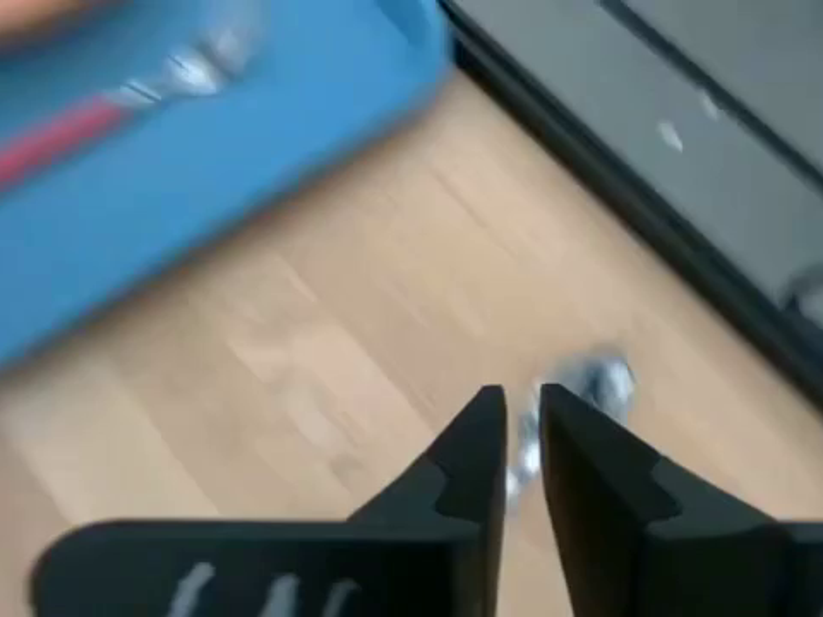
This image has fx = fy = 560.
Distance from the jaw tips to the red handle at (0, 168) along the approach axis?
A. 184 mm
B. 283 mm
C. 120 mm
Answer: A
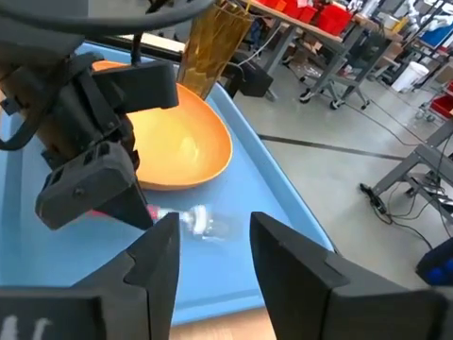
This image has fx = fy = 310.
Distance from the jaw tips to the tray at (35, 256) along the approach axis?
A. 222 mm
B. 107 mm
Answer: B
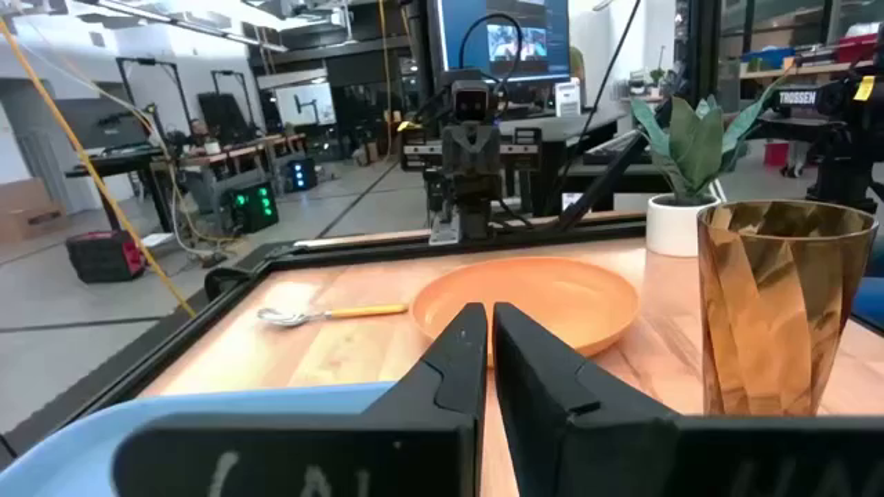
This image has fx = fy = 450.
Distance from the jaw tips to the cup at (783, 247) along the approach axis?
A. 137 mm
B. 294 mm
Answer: A
